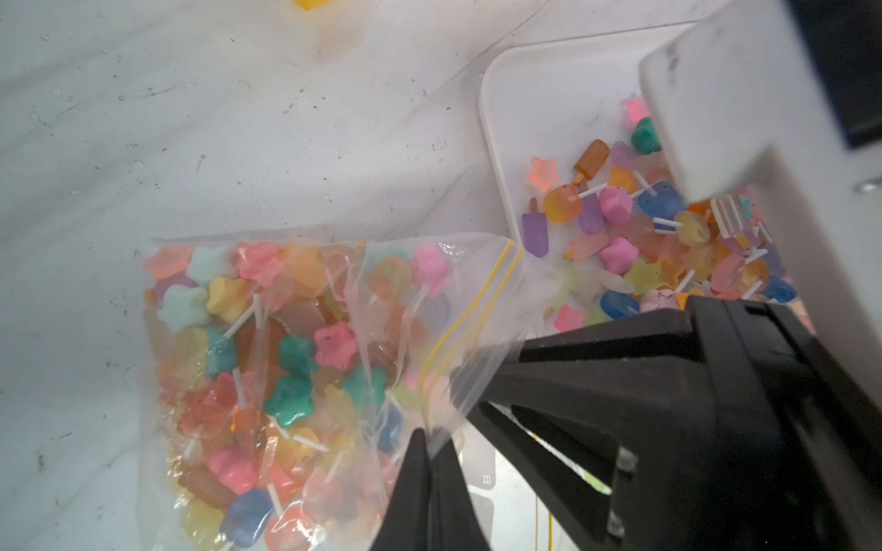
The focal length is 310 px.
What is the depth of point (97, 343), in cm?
15.8
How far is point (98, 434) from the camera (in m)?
0.15
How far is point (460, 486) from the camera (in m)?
0.07
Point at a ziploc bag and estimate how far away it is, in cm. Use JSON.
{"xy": [310, 343], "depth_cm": 15.4}
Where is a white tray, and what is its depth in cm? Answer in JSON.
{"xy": [556, 88], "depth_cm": 21.2}
